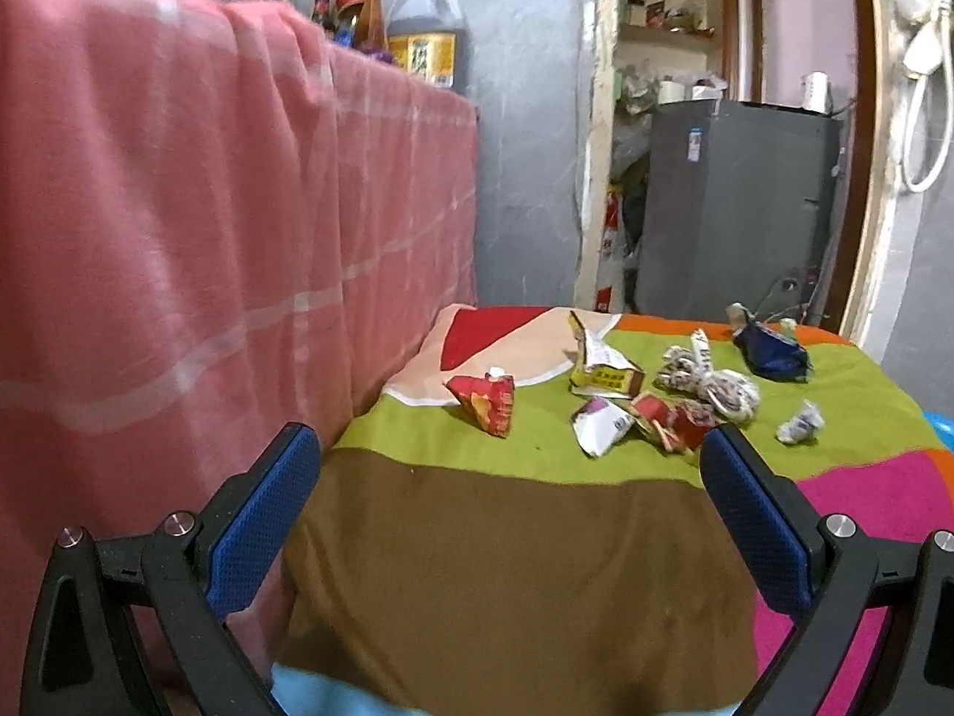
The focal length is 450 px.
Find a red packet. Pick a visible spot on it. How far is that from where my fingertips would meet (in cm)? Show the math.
Where the fingertips would meet: at (504, 415), depth ≈ 13.1 cm
Red packet: at (485, 403), depth ≈ 26.9 cm
Forward = object depth - fingertip depth = 26.9 - 13.1 = 13.8 cm
Right of the fingertips ≈ -1.2 cm
Down from the fingertips ≈ 3.0 cm
Distance = sqrt(forward^2 + right^2 + down^2) = sqrt(13.8^2 + (-1.2)^2 + 3.0^2) = 14.2 cm
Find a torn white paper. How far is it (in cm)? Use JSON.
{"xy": [599, 427], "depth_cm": 27.2}
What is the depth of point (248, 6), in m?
0.12
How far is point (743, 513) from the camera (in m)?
0.08
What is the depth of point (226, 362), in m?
0.14
